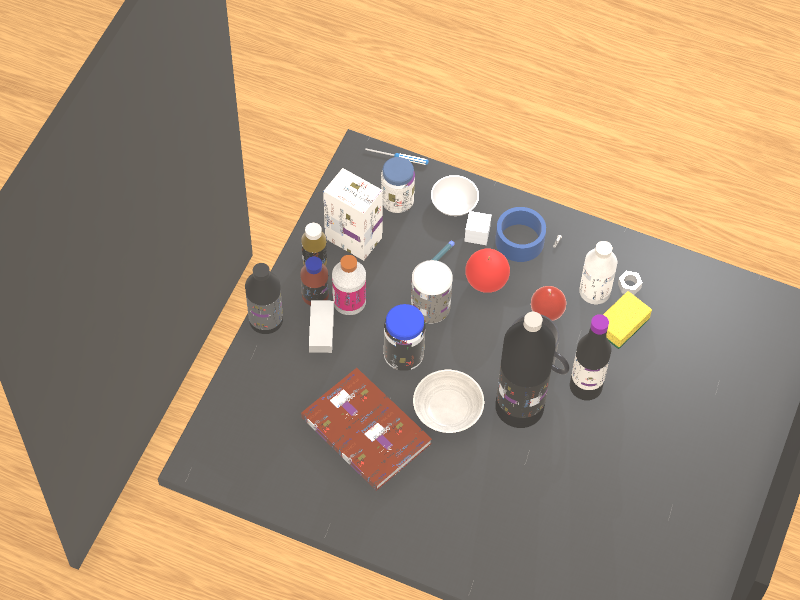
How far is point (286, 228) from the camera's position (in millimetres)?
4165

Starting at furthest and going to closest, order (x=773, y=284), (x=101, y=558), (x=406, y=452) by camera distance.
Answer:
(x=101, y=558), (x=773, y=284), (x=406, y=452)

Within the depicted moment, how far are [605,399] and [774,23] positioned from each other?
1658 millimetres

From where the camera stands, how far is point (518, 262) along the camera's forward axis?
11.043 ft

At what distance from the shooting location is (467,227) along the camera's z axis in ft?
11.004

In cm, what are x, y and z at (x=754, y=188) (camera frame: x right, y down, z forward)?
(84.4, -26.5, 424.2)

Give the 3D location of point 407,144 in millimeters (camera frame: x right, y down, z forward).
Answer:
(18, -375, 4293)

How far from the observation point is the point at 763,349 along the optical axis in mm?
3277

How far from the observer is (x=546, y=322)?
3.217m

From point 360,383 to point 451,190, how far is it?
1.523 ft

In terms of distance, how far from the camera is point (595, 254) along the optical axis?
322.1 cm

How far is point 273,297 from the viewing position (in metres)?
3.179

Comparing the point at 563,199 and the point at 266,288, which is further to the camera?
the point at 563,199

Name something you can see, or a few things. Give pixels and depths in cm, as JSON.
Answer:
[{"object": "bowl", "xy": [454, 195], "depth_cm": 343.7}, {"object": "bottle", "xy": [591, 361], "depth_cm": 309.7}]

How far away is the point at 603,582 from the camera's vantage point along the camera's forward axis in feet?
9.969

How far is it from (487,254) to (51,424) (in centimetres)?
86.0

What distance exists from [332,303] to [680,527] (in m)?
0.749

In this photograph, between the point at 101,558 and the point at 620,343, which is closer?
the point at 620,343
